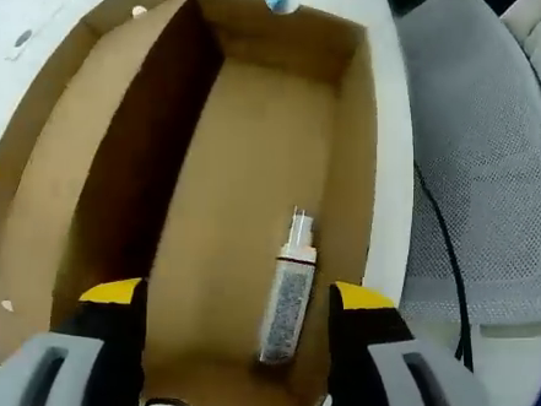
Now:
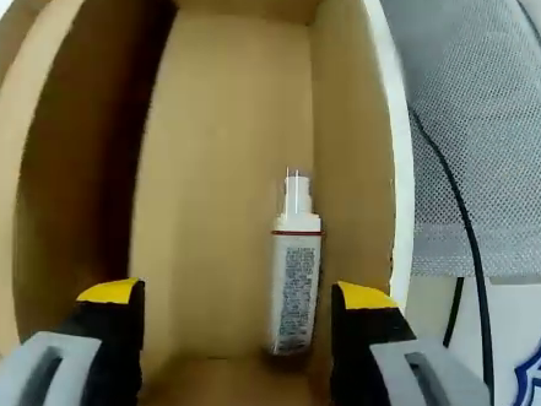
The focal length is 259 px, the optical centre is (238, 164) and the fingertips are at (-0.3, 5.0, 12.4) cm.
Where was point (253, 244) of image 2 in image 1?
[260, 266]
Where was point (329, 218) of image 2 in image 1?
[323, 253]
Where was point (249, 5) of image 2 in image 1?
[285, 61]
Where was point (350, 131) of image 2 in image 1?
[349, 182]
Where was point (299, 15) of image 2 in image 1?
[326, 75]
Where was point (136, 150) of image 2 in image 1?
[177, 170]
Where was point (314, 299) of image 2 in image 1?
[301, 318]
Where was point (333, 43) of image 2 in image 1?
[350, 105]
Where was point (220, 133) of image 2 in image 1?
[247, 168]
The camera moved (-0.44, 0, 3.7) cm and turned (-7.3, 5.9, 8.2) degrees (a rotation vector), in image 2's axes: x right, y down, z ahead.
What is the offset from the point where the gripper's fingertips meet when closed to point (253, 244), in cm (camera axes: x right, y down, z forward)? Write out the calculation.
Match in image 1: (260, 266)
Lens distortion: too large to triangulate
Depth ~ 16.7 cm
Right of the camera = (x - centre x) * depth / focal length = (253 - 238) * 16.7 / 259 = 1.0 cm
Down from the camera = (y - centre y) * depth / focal length = (244 - 164) * 16.7 / 259 = 5.2 cm
Offset = (right, down, depth) - fingertips = (1.0, 5.2, 16.7) - (-0.3, 5.0, 12.4) = (1.3, 0.2, 4.3) cm
Between the fingers? no
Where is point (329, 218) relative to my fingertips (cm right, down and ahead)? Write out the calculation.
Match in image 1: (323, 253)
Lens distortion: too large to triangulate
Depth ~ 14.8 cm
Right of the camera ~ 5.5 cm
Down from the camera ~ 3.3 cm
Offset = (right, down, depth) - fingertips = (5.5, 3.3, 14.8) - (-0.3, 5.0, 12.4) = (5.8, -1.7, 2.4) cm
Between the fingers? no
